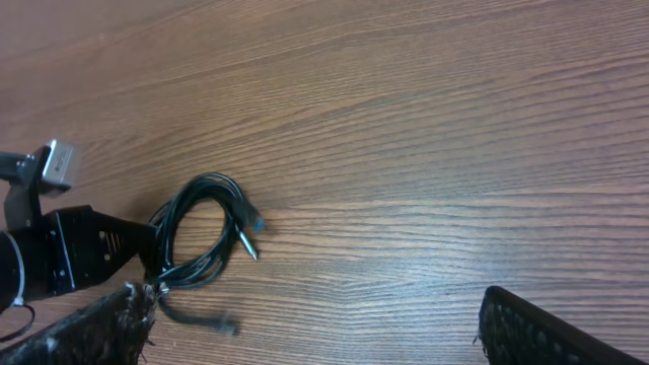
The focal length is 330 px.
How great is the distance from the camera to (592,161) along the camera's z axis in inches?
10.40

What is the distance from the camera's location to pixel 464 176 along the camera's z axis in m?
0.291

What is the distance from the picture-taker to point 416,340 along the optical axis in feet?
0.828

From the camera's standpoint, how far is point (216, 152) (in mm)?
397

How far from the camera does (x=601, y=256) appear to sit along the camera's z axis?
0.237 meters

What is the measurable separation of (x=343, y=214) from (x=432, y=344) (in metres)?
0.130

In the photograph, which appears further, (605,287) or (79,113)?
(79,113)

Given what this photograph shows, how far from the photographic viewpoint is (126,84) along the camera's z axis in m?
0.518

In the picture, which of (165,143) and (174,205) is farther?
(165,143)

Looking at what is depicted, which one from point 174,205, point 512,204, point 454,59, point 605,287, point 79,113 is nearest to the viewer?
point 605,287

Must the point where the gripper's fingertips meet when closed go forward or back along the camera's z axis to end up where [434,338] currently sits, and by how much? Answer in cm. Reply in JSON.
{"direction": "forward", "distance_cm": 15.5}

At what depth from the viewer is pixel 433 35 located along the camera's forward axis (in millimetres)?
366

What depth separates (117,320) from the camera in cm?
7.9

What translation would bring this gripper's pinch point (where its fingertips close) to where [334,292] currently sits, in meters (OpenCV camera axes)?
(0.011, 0.062, 0.192)

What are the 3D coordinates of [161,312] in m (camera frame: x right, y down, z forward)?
(-0.162, 0.134, 0.332)

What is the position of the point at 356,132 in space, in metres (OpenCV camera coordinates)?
(0.037, -0.051, 0.346)

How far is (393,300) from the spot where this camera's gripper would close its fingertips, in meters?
0.195

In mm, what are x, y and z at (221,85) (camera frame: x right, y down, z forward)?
(-135, -129, 444)

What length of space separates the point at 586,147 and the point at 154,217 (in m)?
0.436

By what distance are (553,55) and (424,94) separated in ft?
0.405

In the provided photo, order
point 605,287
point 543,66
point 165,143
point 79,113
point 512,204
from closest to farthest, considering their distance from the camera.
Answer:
point 605,287, point 512,204, point 543,66, point 165,143, point 79,113

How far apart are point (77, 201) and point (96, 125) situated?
0.415 feet

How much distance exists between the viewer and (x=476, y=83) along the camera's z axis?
325 mm

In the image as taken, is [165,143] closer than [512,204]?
No

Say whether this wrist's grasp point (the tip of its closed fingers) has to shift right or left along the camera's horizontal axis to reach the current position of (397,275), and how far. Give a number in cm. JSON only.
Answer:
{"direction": "right", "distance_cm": 6.4}

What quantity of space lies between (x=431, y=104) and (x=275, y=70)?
20.5 centimetres

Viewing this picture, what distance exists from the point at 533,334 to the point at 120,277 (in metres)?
0.408
